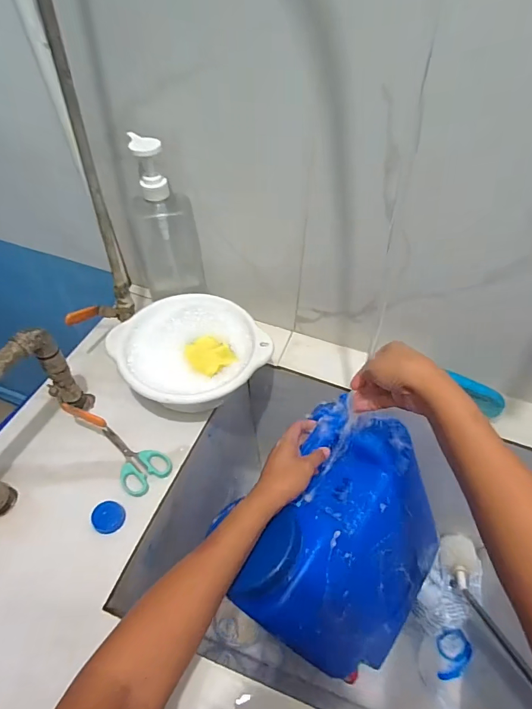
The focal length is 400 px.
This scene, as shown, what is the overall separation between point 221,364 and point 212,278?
0.175 m

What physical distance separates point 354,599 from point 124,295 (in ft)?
1.763

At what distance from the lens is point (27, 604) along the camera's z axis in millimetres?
454

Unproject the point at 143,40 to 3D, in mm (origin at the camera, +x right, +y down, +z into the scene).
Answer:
(-140, -356, 509)

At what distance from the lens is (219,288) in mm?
695

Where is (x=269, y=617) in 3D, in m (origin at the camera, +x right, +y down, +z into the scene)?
(0.004, 0.301, 0.420)

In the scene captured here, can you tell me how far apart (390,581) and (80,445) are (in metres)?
0.488

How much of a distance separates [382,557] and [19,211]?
1315 millimetres

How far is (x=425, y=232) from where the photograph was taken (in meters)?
0.508

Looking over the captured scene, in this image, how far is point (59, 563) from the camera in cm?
48.1

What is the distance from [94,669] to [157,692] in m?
0.052

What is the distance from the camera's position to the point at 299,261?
2.002ft

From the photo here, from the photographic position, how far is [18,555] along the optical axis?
1.581 ft

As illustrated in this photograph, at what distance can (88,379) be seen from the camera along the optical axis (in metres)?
0.660

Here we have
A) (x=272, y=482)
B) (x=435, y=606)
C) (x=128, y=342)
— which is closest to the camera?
(x=272, y=482)

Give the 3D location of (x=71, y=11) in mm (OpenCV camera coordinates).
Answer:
(-218, -381, 505)

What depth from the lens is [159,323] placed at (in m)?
0.614

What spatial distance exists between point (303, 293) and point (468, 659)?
782mm

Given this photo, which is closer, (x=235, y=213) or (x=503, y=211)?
(x=503, y=211)

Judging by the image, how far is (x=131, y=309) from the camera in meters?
0.636

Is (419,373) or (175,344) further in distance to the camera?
(175,344)

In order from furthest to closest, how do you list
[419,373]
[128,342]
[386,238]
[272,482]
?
1. [128,342]
2. [386,238]
3. [272,482]
4. [419,373]

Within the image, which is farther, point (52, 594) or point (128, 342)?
point (128, 342)
